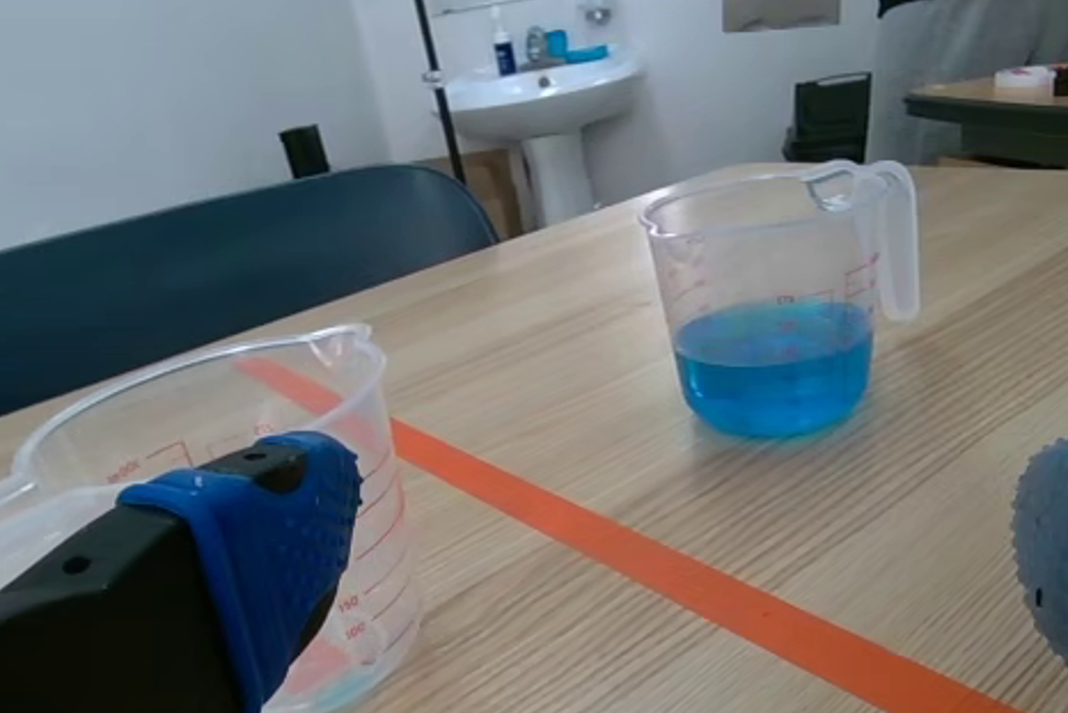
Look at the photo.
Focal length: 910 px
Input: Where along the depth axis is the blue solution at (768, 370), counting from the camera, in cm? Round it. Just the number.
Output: 33
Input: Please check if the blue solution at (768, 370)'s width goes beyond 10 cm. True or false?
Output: false
